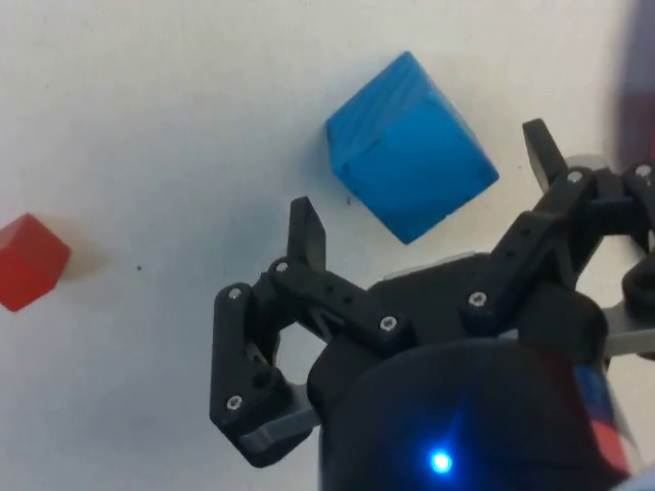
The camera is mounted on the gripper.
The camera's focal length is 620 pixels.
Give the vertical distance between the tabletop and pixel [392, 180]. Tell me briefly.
Its height is 6.1 centimetres.
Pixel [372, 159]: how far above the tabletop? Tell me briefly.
Its height is 6.2 centimetres.
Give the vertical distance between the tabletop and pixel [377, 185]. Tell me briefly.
It's 6.1 centimetres up.
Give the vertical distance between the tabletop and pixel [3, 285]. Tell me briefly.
It's 3.1 centimetres up.
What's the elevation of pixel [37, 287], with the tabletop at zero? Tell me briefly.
It's 3.0 centimetres up.
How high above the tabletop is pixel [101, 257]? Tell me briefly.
Its height is 0.0 centimetres.
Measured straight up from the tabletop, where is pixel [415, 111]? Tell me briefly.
Its height is 6.4 centimetres.
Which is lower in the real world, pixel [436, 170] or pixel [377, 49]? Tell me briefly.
Pixel [377, 49] is lower.
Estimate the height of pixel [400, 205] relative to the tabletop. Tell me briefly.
It's 6.0 centimetres up.
